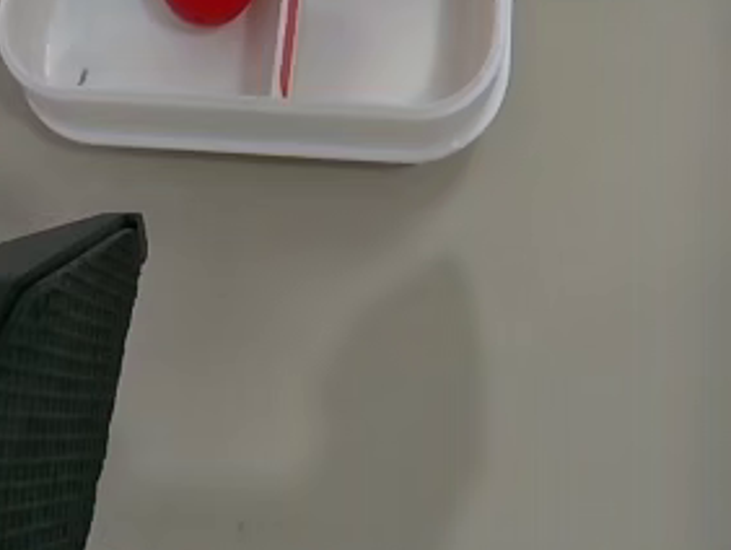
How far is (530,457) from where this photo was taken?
0.16 m

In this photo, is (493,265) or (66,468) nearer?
(66,468)

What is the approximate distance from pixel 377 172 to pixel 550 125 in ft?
0.10

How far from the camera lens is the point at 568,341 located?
16.7cm

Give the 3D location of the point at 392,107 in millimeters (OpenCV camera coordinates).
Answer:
(4, -27, 163)

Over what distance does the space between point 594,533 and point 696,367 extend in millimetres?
31

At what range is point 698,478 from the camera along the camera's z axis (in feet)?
0.52

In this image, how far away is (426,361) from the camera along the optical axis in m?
0.17

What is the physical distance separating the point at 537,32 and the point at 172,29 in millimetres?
66

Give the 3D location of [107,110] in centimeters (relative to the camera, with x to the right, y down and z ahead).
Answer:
(-4.3, -2.8, 17.0)

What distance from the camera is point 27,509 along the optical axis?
76 mm

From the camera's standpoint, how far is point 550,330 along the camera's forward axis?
16.8 cm

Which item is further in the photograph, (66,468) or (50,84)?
(50,84)

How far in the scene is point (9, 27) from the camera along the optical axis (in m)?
0.17

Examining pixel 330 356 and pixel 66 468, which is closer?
pixel 66 468

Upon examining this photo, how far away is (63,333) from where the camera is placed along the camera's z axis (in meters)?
0.08

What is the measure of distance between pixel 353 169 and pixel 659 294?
56 millimetres

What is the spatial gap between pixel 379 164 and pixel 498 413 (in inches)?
1.87

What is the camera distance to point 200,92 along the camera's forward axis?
6.85 inches

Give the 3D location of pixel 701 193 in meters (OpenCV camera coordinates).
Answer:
(0.058, -0.014, 0.172)

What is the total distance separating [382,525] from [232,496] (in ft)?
0.08
